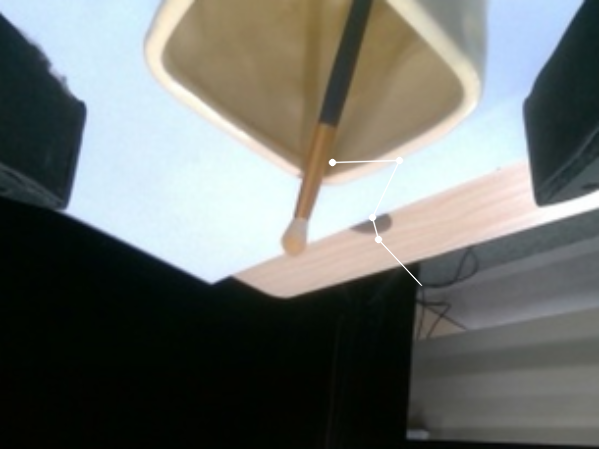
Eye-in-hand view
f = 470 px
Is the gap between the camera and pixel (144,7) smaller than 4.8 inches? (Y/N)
N.
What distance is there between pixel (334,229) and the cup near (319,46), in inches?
It comes to 9.2 inches.
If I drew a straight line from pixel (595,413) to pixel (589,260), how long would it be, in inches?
About 20.2 inches, straight-line.
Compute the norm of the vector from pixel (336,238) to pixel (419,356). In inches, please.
~54.9 inches
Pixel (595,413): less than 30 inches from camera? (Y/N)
N.
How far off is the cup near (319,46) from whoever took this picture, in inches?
7.8 inches.
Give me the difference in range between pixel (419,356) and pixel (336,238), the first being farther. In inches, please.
Close to 49.0 inches.
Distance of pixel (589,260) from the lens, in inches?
That's 56.4 inches.
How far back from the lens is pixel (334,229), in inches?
16.4 inches.
